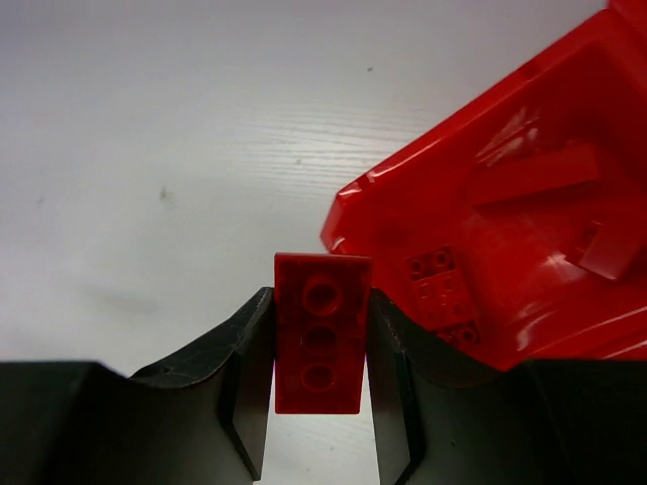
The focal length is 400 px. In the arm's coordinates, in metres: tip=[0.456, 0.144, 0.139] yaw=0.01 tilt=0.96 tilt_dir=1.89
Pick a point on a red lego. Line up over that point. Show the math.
Red lego: pixel (321, 290)
Where the gripper would land: (320, 296)
Gap right in the image ≈ 0.008 m
Gap up in the image ≈ 0.004 m
Image right, in the arm's axes = (cos(yaw), sin(yaw)) = (cos(0.01), sin(0.01)) = (1.000, 0.010)
Image up, in the arm's axes = (-sin(yaw), cos(yaw)) = (-0.010, 1.000)
Move = gap right × image right + gap up × image up = 0.008 × (1.000, 0.010) + 0.004 × (-0.010, 1.000) = (0.008, 0.004) m
Target = tip + move = (0.456, 0.144) + (0.008, 0.004) = (0.464, 0.148) m
Distance to move = √(0.008² + 0.004²) = 0.009 m
Already lined up (within 0.02 m)? 0.009 < 0.02, so yes
